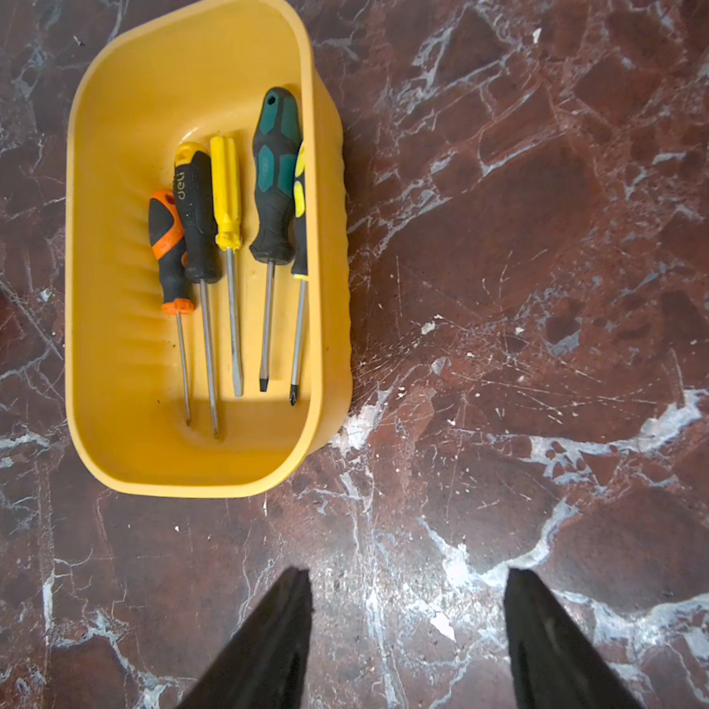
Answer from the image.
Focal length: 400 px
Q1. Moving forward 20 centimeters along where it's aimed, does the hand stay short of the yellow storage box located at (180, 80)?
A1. Yes

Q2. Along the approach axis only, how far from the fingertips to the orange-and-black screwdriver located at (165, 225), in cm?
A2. 21.2

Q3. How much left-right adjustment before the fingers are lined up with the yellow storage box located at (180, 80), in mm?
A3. 148 left

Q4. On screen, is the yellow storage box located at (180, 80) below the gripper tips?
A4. No

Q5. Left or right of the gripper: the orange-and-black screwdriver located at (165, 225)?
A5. left

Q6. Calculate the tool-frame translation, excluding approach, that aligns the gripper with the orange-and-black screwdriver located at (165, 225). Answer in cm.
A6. 16.5 left, then 4.1 up

